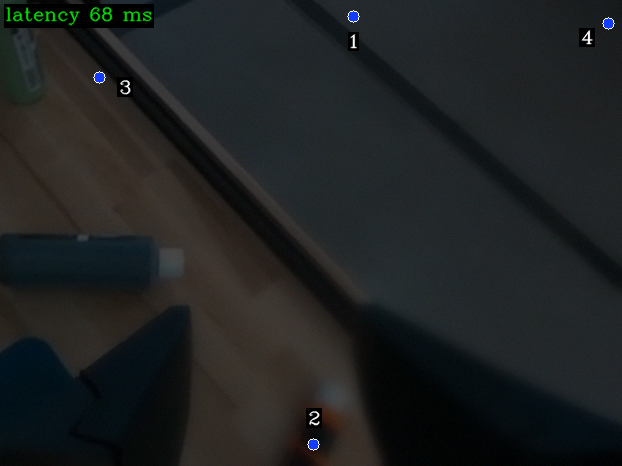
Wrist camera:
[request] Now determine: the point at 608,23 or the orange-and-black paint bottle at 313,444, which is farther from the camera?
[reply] The point at 608,23 is more distant.
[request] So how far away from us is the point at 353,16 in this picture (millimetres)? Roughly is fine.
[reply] I'd estimate 2065 mm.
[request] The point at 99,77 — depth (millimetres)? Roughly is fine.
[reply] About 613 mm.
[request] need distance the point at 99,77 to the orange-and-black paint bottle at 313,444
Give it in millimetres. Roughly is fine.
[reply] 457 mm or so.
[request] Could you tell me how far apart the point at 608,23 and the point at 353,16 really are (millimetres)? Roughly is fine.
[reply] I get 1051 mm.
